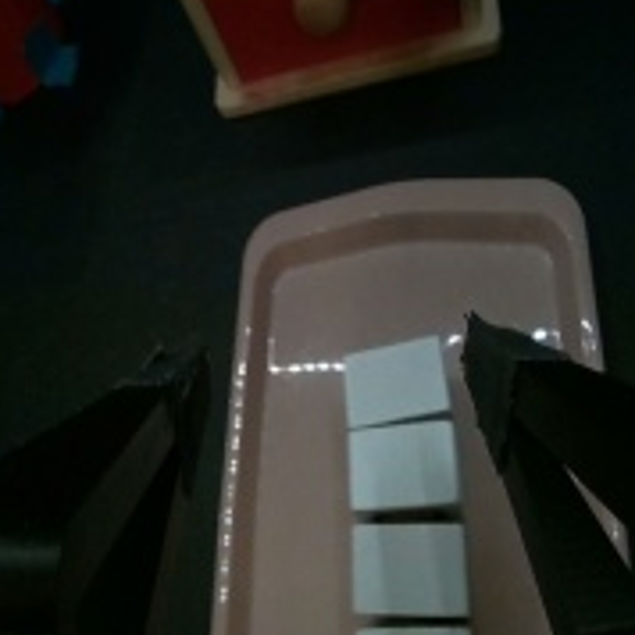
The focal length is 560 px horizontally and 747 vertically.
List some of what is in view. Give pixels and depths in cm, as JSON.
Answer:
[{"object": "pink rectangular tray", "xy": [554, 301], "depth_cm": 23.1}]

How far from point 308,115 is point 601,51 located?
0.468 ft

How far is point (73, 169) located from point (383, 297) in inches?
8.20

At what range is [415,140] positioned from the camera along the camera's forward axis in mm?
273

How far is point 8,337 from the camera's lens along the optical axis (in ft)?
1.045

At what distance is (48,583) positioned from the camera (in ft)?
0.232

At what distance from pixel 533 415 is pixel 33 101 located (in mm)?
367

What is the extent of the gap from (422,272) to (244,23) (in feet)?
0.417

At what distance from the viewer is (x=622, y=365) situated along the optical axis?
0.218 m

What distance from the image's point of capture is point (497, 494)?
0.220m

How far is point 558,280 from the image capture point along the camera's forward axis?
23.2 cm

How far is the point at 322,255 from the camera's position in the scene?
0.883 feet

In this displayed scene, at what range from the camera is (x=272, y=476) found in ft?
0.809

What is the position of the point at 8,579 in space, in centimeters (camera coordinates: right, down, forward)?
(-3.9, 2.5, 7.1)

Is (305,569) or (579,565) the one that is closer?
(579,565)

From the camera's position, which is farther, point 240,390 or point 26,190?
point 26,190

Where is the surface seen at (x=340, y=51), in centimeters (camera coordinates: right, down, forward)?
(1.2, -10.3, 28.5)
